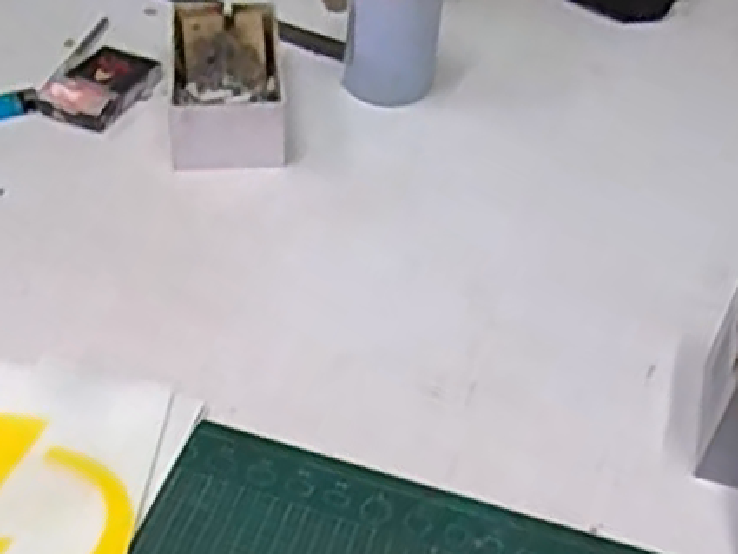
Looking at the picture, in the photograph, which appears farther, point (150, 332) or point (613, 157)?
point (613, 157)

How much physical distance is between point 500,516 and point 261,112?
0.362 m

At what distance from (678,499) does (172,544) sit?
0.291 meters

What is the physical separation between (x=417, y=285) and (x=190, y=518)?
0.826ft

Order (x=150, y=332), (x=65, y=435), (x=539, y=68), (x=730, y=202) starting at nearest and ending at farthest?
(x=65, y=435) < (x=150, y=332) < (x=730, y=202) < (x=539, y=68)

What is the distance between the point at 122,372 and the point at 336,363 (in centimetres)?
13.9

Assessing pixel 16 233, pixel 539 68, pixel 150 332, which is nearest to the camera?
pixel 150 332

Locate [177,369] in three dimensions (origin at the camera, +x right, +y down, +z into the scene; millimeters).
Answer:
(-122, 59, 645)

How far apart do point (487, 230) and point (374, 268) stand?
0.095 meters

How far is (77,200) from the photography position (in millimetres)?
767

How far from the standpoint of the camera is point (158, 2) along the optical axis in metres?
0.993

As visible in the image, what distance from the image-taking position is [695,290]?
738 mm

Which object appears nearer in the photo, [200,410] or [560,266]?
[200,410]

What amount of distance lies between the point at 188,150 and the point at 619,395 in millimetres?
367

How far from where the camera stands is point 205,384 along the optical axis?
0.639 m

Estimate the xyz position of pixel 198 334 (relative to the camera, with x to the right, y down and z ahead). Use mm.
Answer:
(-113, 38, 670)

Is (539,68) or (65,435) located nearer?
(65,435)

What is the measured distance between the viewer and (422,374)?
666 millimetres

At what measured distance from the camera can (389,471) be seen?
606 mm

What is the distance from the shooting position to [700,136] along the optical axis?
2.905 ft

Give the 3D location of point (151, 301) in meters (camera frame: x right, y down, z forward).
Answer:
(-0.148, 0.017, 0.686)

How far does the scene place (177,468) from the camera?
0.590m

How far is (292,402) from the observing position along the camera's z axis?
2.103ft
